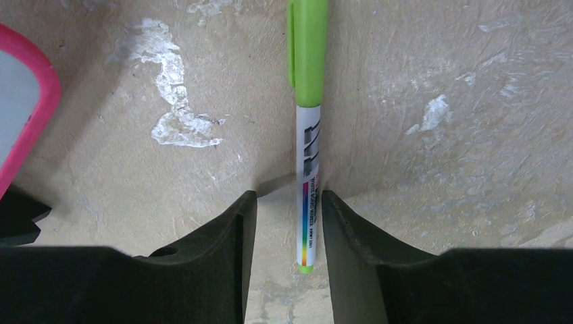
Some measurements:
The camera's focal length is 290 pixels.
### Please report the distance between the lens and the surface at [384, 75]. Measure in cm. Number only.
12.1

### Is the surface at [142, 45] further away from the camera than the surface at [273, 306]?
Nope.

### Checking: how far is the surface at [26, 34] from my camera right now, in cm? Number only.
11.9

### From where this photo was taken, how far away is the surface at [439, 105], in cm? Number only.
12.6

